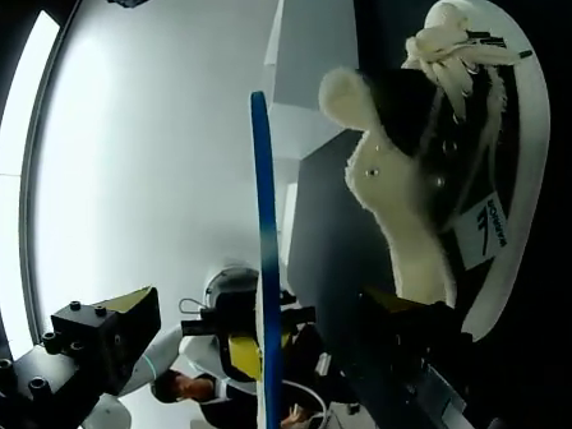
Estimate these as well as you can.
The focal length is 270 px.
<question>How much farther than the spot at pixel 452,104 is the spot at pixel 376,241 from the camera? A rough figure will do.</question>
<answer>Estimated 219 millimeters.</answer>
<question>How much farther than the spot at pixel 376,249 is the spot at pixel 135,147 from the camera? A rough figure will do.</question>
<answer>Estimated 1158 millimeters.</answer>
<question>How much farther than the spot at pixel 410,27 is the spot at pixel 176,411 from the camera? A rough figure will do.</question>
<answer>Estimated 1383 millimeters.</answer>
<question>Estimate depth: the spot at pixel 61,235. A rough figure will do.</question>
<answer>1437 millimeters from the camera.</answer>
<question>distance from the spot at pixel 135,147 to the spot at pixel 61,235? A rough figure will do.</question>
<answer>approx 880 millimeters</answer>
